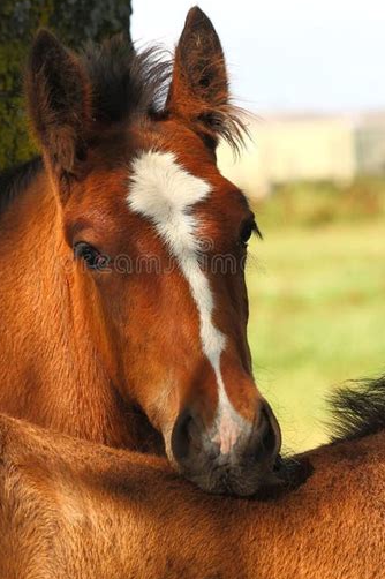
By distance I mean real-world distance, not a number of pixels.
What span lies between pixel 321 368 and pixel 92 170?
59.5 ft

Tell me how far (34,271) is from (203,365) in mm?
1716

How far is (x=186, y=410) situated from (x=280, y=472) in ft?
1.13

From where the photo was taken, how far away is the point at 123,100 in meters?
9.04

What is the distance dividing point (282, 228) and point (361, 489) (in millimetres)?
44957

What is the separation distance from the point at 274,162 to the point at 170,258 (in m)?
68.8

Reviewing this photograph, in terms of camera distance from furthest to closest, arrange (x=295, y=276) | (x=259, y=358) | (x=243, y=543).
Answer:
(x=295, y=276) > (x=259, y=358) > (x=243, y=543)

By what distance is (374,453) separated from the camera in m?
7.51

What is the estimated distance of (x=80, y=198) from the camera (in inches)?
337

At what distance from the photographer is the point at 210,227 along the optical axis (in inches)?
321

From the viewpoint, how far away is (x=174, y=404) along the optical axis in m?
7.71

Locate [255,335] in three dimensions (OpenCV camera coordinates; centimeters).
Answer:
(79, 58, 3159)

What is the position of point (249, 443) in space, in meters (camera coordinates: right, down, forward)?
(0.16, 0.44, 7.15)

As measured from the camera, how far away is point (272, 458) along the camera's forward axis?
284 inches

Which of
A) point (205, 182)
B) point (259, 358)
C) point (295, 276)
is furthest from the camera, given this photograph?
point (295, 276)

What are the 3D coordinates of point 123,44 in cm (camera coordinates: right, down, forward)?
(-26, -94, 960)

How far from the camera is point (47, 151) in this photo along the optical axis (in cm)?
873

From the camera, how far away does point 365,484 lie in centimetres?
727

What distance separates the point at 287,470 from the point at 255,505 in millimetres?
256

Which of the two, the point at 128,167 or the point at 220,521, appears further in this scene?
the point at 128,167

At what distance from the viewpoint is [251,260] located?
30.1ft

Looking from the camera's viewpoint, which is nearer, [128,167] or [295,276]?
[128,167]

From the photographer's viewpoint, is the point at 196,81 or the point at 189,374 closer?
the point at 189,374
